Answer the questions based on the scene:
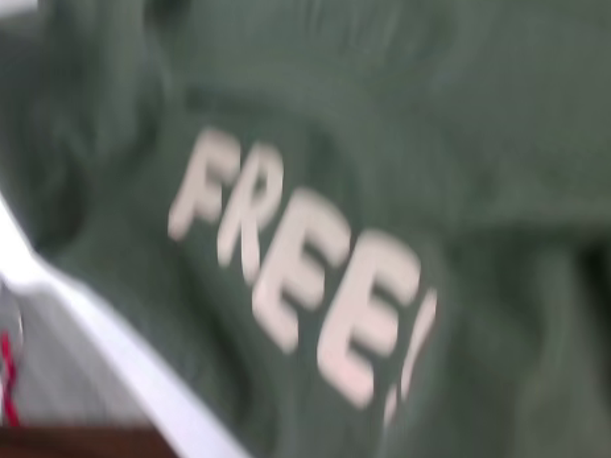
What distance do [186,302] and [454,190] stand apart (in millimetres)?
156

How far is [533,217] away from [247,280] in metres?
0.143

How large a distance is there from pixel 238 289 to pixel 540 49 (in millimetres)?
170

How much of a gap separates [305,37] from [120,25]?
15.5 centimetres

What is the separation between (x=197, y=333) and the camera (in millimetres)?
376

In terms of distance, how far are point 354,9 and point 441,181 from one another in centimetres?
9.4

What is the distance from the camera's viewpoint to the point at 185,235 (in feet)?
1.315

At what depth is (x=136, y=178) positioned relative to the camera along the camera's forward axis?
44.0cm

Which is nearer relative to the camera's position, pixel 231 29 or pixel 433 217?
pixel 433 217

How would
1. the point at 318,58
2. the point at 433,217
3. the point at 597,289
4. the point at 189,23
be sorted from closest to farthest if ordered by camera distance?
the point at 597,289 → the point at 433,217 → the point at 318,58 → the point at 189,23

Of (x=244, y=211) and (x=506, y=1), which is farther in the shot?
(x=244, y=211)

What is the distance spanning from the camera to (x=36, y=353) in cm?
180.7

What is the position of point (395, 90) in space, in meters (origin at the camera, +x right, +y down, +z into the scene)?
(0.036, -0.055, 0.318)

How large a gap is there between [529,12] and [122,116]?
251mm

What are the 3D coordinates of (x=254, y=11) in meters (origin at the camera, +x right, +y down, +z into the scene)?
(-0.025, -0.107, 0.388)

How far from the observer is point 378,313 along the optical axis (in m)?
0.305

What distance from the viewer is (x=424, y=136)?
30.4 centimetres

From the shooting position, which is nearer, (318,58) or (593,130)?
(593,130)

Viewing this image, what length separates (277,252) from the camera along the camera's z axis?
13.78 inches

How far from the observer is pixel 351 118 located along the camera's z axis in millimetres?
331

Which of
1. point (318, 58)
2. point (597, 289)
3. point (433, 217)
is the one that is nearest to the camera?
point (597, 289)

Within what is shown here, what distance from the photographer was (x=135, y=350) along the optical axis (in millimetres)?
415

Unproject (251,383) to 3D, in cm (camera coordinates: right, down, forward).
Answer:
(-2.4, 6.7, 35.1)
